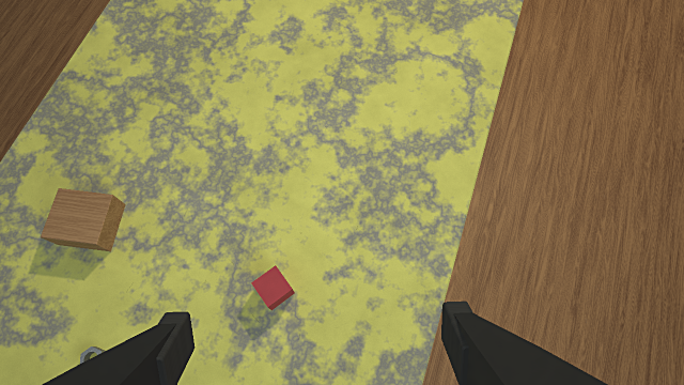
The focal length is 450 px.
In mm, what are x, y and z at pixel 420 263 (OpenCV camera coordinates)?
(82, 74, 469)

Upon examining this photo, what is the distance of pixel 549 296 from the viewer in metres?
1.06

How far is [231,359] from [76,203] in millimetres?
220

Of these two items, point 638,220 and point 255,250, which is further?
point 638,220

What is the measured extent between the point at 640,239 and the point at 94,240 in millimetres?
1191

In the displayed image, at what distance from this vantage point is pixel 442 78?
0.55m

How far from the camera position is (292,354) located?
0.44m

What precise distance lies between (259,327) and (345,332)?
0.09 metres

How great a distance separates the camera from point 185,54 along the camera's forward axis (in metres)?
0.56

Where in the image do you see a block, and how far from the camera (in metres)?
(273,288), 0.430 metres

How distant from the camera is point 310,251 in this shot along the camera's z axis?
472 mm

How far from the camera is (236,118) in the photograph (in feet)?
1.73

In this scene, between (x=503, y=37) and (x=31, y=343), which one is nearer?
(x=31, y=343)

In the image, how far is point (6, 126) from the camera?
119.6 cm

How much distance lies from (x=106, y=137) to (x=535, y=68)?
1.16 metres

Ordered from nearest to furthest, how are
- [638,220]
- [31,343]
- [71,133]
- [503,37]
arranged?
[31,343] → [71,133] → [503,37] → [638,220]

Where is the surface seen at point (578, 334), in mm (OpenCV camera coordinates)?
(542, 324, 1032)

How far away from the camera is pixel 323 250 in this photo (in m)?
0.47
